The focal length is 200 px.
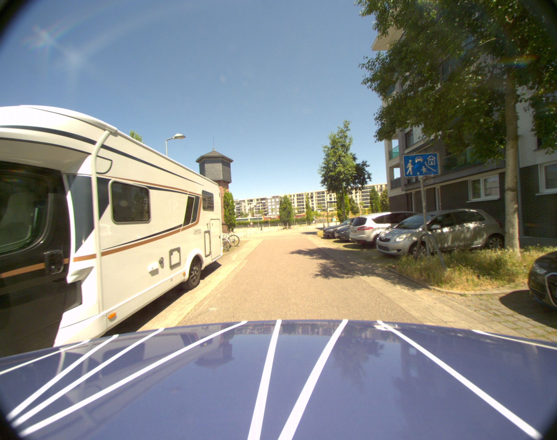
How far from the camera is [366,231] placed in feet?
28.8

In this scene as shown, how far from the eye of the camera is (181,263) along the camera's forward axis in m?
3.99

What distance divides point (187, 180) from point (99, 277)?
106 inches

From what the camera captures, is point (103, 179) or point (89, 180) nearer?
point (89, 180)

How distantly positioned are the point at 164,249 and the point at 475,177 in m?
14.8

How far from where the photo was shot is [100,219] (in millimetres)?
2231

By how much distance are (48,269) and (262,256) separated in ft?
24.1

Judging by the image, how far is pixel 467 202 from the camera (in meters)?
11.2

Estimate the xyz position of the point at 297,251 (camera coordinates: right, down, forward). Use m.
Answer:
(0.92, 1.52, 10.20)

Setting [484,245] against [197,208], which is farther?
[484,245]

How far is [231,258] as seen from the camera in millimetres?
8913

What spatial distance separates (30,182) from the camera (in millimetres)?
1759

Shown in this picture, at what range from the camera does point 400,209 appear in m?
17.5

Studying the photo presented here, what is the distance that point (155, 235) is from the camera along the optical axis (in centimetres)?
323

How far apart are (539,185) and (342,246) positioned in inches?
325

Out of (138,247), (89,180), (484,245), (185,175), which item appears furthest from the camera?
(484,245)

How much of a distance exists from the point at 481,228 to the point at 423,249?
6.87 feet

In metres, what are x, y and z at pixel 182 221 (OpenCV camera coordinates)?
(-2.01, -0.01, 4.05)

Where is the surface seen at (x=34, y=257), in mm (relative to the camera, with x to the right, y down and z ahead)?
(-2180, 315, 1739)

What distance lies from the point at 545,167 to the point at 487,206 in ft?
8.57

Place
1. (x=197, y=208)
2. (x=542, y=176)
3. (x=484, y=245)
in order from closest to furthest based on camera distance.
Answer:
(x=197, y=208) < (x=484, y=245) < (x=542, y=176)

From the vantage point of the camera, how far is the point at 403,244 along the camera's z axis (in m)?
6.37

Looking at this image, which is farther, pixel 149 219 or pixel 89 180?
pixel 149 219
